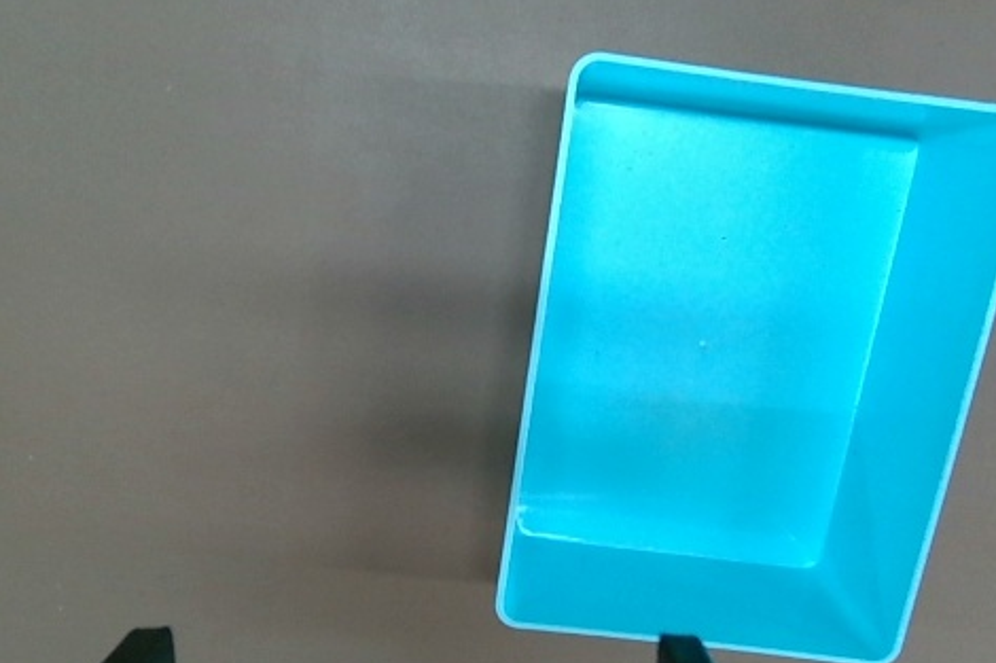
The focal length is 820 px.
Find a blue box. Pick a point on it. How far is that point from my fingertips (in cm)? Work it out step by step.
Where the fingertips would meet: pixel (423, 655), depth ≈ 16.4 cm
Blue box: pixel (776, 259), depth ≈ 52.2 cm
Forward = object depth - fingertip depth = 52.2 - 16.4 = 35.8 cm
Right of the fingertips ≈ 20.1 cm
Down from the fingertips ≈ -12.2 cm
Distance = √(forward² + right² + down²) = √(35.8² + 20.1² + (-12.2)²) = 42.8 cm
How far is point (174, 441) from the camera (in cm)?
55.7
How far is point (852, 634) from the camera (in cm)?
49.7
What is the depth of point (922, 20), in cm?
48.7
